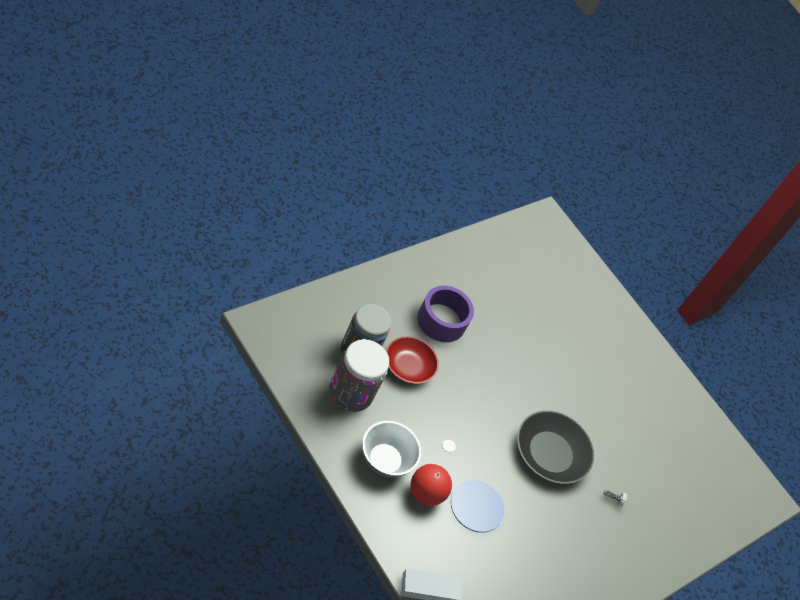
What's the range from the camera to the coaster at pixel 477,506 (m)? Estimated at 1.95 metres.
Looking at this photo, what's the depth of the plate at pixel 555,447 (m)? That's 2.06 metres.
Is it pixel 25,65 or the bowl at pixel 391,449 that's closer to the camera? It's the bowl at pixel 391,449.
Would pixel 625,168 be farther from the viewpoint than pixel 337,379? yes
